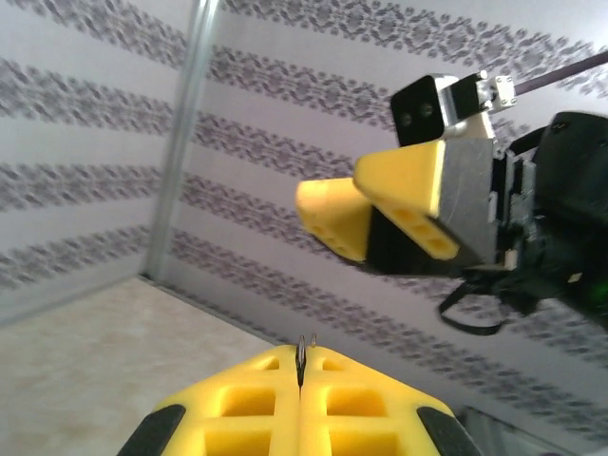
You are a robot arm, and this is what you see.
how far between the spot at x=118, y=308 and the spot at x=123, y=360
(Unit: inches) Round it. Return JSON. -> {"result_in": 6}
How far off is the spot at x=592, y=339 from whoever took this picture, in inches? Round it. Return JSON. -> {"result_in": 24}
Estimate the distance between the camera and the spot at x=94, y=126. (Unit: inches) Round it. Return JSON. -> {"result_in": 24}
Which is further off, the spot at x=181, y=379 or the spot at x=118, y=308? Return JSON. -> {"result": "spot at x=118, y=308"}
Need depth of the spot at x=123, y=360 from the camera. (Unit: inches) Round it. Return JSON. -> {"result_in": 22}
